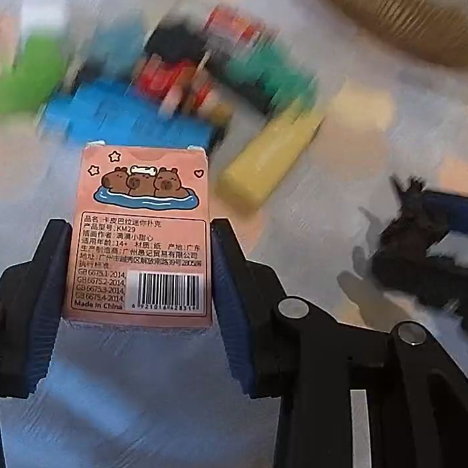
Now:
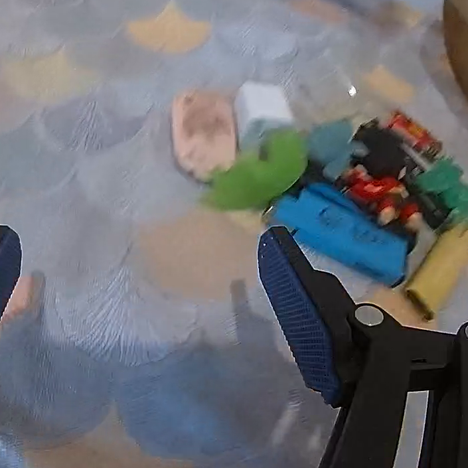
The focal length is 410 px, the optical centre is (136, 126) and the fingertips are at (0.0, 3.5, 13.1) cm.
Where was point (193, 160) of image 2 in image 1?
out of view
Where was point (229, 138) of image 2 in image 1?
[7, 51]
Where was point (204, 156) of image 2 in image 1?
out of view
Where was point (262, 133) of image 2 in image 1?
[26, 40]
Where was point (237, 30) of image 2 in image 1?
out of view
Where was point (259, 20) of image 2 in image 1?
out of view
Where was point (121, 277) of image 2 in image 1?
out of view
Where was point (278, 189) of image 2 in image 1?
[44, 90]
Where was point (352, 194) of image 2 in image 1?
[137, 88]
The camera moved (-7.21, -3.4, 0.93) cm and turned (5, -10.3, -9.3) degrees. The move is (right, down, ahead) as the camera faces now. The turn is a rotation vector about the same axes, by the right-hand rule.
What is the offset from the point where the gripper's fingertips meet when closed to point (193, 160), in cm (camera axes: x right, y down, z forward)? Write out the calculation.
In image 1: out of view, so can't triangulate
Estimated depth ≈ 20.0 cm
Right of the camera = (x − centre x) × depth / focal length = (193 − 136) × 20.0 / 410 = 2.8 cm
Down from the camera = (y − centre y) × depth / focal length = (160 − 126) × 20.0 / 410 = 1.7 cm
Offset = (right, down, depth) − fingertips = (2.8, 1.7, 20.0) − (0.0, 3.5, 13.1) = (2.8, -1.8, 6.9) cm
Would the fingertips close on that exact spot? no
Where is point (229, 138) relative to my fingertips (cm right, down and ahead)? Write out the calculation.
In image 1: (7, 51)
Lens distortion: small
Corrected for the turn = (7, 51) rotated by (-5, 10.3, 9.3) degrees = (95, 76)
Shift in x = 95 − 229 = -134 px
Pixels from centre = 95 − 136 = -41 px
Depth = (focal length × move right − pixels from centre × move ahead) / shift = (410 × (-7.21) − (-41) × 0.93) / (-134) = (-2956.1 − (-38.13)) / (-134) = -2917.97 / (-134) = 21.8 cm
Right of the camera ≈ 5.1 cm
Down from the camera ≈ 0.7 cm
Offset = (right, down, depth) − fingertips = (5.1, 0.7, 21.8) − (0.0, 3.5, 13.1) = (5.1, -2.8, 8.7) cm
Would the fingertips close on that exact spot? no
